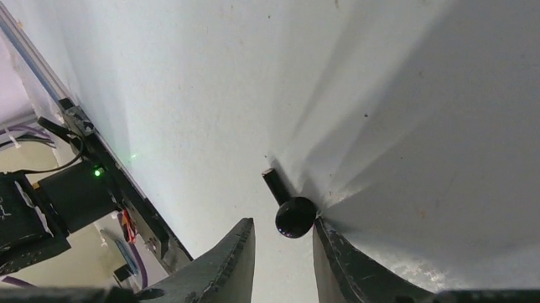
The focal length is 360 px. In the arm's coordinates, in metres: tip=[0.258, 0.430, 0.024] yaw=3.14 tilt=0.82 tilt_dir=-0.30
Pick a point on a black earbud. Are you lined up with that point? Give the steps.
Black earbud: at (297, 213)
Spot straight below the gripper: (285, 223)
Error right in the image ≈ 0.005 m
Error up in the image ≈ 0.008 m
Image right, in the arm's axes = (cos(yaw), sin(yaw)) = (cos(3.14), sin(3.14)) = (-1.000, 0.002)
Image up, in the arm's axes = (-sin(yaw), cos(yaw)) = (-0.002, -1.000)
Move = error right × image right + error up × image up = 0.005 × (-1.000, 0.002) + 0.008 × (-0.002, -1.000) = (-0.005, -0.008) m
Target = tip + move = (0.258, 0.430) + (-0.005, -0.008) = (0.253, 0.422) m
Length of the move = √((-0.005)² + (-0.008)²) = 0.009 m
Lined up (within 0.02 m)? 0.009 < 0.02, so yes
